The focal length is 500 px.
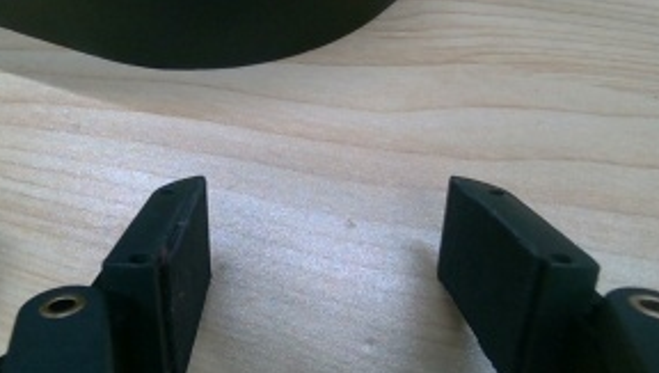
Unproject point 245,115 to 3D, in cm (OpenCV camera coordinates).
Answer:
(-2.2, -1.9, 13.0)

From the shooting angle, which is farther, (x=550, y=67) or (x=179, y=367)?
(x=550, y=67)

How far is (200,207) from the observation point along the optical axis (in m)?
0.087

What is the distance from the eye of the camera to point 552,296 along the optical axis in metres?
0.068

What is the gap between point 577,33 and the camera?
0.508ft

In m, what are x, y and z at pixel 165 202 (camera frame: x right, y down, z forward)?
(-0.027, 0.003, 0.081)

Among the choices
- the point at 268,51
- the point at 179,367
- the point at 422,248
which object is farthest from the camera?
the point at 268,51

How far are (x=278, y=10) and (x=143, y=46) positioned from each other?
0.037m

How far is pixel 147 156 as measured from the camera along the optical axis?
0.121m

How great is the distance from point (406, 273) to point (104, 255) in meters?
0.067

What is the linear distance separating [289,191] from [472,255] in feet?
0.161

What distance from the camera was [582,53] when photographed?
5.92 inches

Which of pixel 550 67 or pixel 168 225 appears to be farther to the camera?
pixel 550 67

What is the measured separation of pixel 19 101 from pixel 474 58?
12.6 cm

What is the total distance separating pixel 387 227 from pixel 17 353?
0.268ft

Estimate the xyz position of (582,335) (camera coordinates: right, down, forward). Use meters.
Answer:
(0.033, 0.020, 0.067)

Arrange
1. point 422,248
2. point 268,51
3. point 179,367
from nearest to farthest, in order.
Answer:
1. point 179,367
2. point 422,248
3. point 268,51

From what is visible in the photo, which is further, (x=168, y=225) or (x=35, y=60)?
(x=35, y=60)

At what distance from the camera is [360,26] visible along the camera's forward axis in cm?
14.8

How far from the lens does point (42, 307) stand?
57 mm

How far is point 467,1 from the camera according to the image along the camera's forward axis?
15.9 centimetres

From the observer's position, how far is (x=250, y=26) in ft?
0.411

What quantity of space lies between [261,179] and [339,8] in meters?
0.052
